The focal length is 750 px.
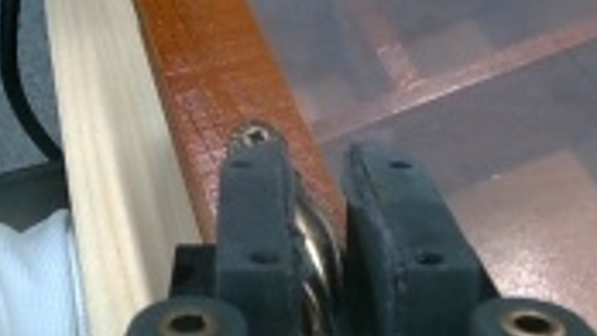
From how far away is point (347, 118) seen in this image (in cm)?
18.2

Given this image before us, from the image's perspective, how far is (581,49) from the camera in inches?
7.87

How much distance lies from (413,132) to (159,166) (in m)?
0.121

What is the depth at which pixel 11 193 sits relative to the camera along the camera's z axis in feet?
1.475

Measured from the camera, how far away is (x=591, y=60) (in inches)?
7.80

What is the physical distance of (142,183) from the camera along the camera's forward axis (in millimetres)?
269

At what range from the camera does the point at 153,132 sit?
28.2cm

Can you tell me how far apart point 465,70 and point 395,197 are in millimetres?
108

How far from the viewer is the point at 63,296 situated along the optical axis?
326mm

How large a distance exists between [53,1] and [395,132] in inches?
8.61

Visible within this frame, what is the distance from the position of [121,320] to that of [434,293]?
17.7 centimetres

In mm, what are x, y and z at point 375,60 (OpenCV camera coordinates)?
(19, -28, 193)

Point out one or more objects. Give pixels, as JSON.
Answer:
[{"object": "small metal knob", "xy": [314, 248]}]

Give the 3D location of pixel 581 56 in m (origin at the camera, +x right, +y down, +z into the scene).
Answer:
(0.073, -0.029, 0.198)

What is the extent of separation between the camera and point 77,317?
0.319 m
